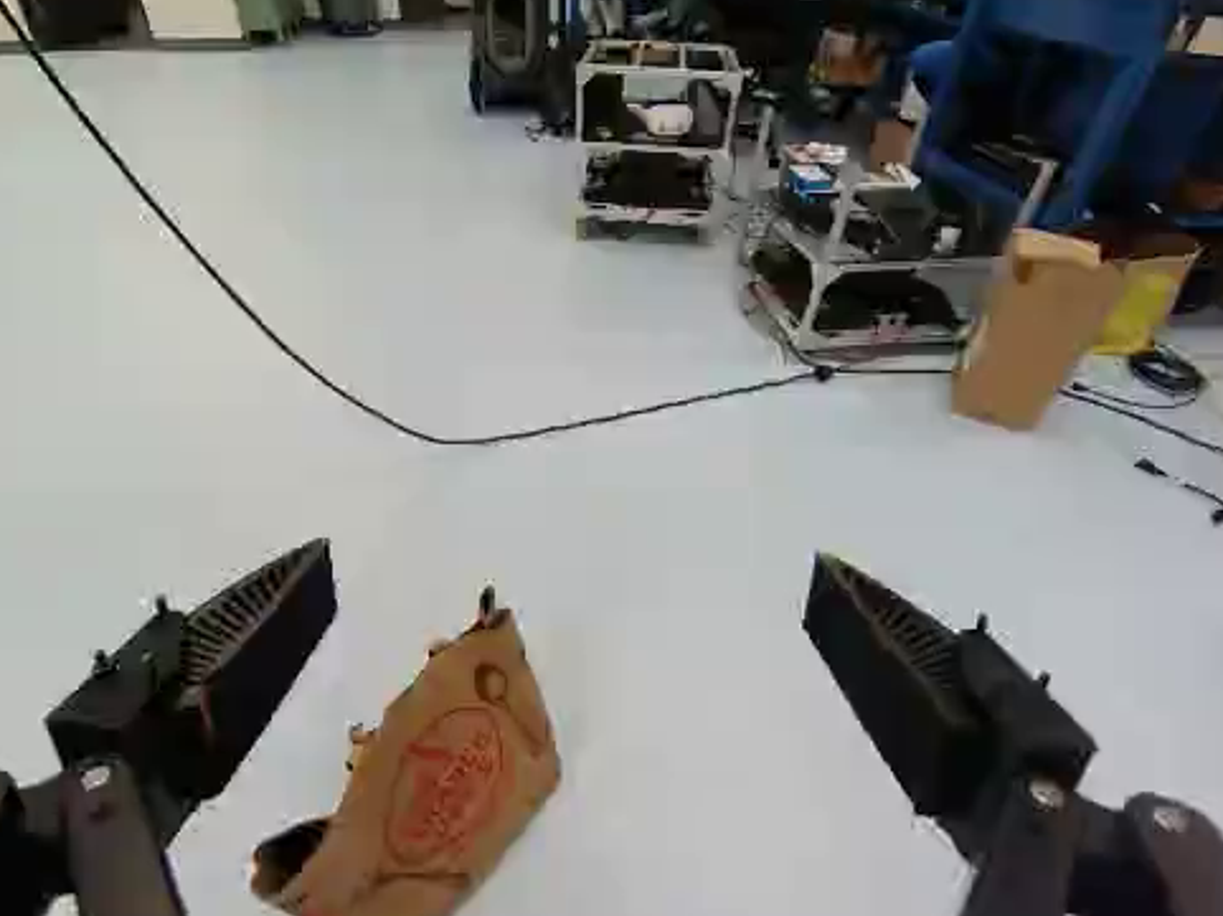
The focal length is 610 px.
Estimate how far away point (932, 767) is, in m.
0.119
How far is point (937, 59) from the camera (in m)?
2.137
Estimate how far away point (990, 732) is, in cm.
11.3
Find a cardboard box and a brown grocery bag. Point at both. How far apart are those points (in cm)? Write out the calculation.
Cardboard box: pixel (1049, 298), depth ≈ 147.6 cm
Brown grocery bag: pixel (457, 767), depth ≈ 76.0 cm
Gap across the image ≈ 152.4 cm
Depth gap = 147.6 - 76.0 = 71.6 cm
Total distance = sqrt(gap across the image^2 + depth gap^2) = sqrt(152.4^2 + 71.6^2) = 168.4 cm
